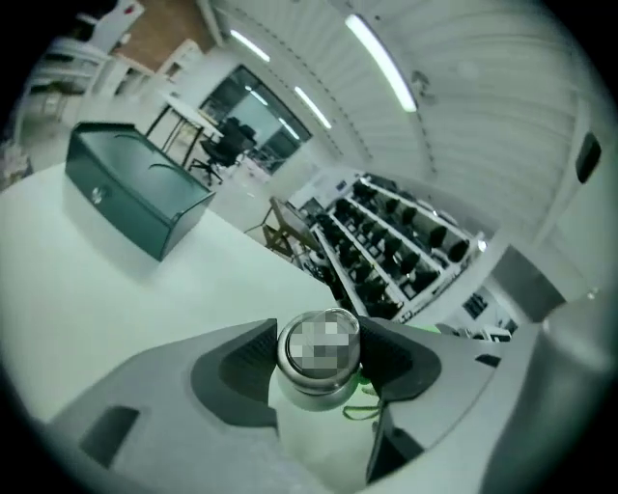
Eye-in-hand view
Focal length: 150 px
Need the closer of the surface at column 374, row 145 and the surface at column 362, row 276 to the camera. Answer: the surface at column 362, row 276
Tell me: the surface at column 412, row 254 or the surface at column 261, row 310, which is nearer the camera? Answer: the surface at column 261, row 310
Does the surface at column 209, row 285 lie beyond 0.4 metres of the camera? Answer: nope
